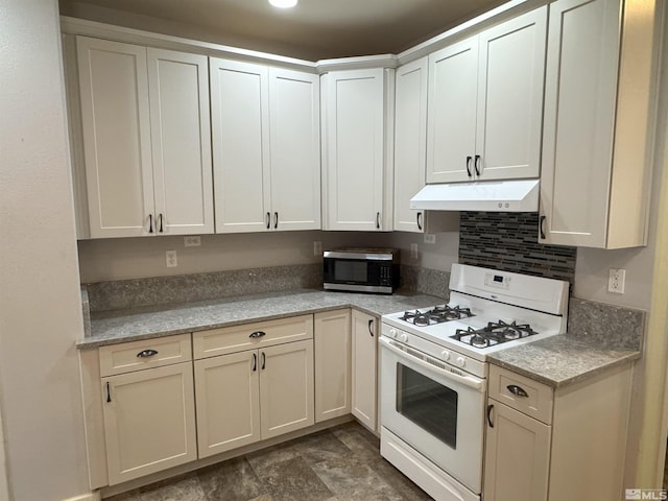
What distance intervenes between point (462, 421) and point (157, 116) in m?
2.25

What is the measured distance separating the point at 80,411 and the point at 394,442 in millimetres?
1659

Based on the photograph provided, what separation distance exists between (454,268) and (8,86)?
8.14 ft

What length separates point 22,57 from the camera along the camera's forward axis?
182 centimetres

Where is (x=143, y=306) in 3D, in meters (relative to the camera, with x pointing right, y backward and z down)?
(-1.22, -2.61, 0.36)

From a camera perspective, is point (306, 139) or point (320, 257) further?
point (320, 257)

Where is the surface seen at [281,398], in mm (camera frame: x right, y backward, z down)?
(-326, -2527, 913)

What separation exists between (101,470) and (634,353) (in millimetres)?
2583

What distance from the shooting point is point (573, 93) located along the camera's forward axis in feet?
5.61

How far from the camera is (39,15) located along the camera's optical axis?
183 cm

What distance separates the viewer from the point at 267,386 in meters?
2.47

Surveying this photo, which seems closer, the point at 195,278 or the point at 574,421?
the point at 574,421

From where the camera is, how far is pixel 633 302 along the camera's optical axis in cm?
182

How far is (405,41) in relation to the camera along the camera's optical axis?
9.82 feet

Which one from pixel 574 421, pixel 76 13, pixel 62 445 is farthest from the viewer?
pixel 76 13

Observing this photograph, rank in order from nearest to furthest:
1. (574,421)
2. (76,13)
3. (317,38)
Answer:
(574,421) < (76,13) < (317,38)

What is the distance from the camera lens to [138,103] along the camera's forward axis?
2.24 m

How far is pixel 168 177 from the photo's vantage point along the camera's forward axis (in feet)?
7.75

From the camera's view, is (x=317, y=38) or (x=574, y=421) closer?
(x=574, y=421)

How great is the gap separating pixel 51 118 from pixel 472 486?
256cm

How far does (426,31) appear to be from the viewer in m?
2.82

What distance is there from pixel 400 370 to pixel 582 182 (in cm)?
128

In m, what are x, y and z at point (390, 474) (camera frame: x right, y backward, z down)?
(0.32, -2.34, 1.28)
